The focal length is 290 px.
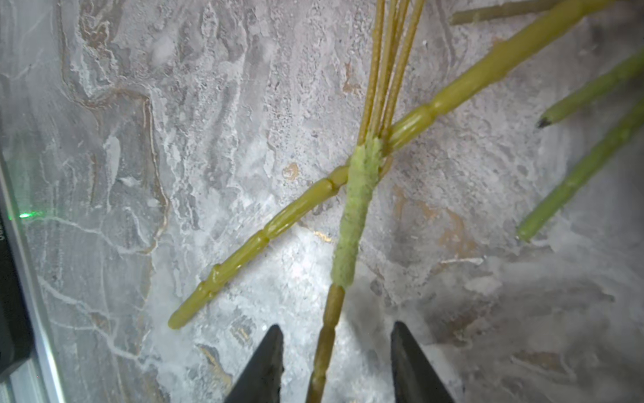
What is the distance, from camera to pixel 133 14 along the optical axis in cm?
17.7

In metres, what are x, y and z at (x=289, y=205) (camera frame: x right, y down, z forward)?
(-0.015, 0.001, 0.137)

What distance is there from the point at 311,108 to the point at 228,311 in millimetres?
100

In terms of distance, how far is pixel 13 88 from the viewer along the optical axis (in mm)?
218

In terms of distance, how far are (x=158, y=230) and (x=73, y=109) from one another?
0.106 metres

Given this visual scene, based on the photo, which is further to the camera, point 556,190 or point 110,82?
point 110,82

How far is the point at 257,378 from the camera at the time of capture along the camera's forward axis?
0.237ft

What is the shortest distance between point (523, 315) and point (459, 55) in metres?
0.096

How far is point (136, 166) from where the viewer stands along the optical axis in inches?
6.77

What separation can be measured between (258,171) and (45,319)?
0.170 metres

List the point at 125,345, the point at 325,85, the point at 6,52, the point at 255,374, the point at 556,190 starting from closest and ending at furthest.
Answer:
the point at 255,374
the point at 556,190
the point at 325,85
the point at 125,345
the point at 6,52

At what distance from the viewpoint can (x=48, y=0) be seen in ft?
0.684

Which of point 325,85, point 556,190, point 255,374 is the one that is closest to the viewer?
point 255,374

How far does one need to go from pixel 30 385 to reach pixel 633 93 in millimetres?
332

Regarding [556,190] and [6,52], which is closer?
[556,190]

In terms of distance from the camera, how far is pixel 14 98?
21.7 cm

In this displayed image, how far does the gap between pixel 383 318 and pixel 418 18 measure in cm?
11.8

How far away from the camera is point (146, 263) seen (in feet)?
0.547

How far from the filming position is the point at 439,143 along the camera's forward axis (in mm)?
114

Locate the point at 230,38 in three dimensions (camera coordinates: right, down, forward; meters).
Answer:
(-0.049, -0.082, 0.151)

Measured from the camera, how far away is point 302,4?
0.137 metres

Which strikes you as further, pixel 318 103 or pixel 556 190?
pixel 318 103

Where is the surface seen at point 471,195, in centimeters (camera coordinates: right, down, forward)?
(5.8, -0.2, 11.0)
